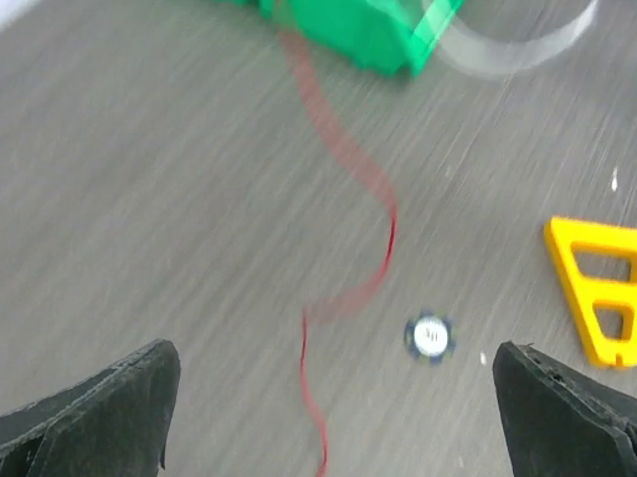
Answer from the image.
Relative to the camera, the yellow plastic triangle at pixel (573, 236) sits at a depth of 45.7cm.
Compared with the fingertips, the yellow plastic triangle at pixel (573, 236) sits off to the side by 19.0cm to the right.
